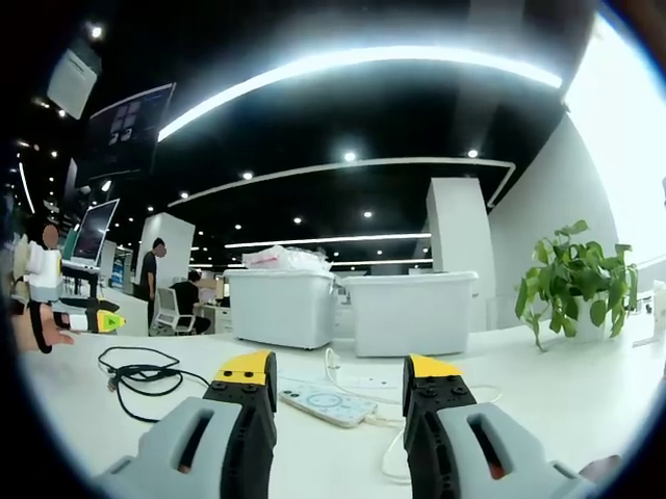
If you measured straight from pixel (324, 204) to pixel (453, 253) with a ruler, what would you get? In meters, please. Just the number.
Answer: 2.69
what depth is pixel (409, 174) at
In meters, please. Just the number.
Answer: 3.29
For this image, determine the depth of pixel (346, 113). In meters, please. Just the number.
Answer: 2.21
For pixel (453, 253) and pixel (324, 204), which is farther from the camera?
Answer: pixel (324, 204)
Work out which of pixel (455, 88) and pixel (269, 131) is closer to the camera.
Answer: pixel (455, 88)
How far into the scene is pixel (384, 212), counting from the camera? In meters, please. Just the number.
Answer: 4.55
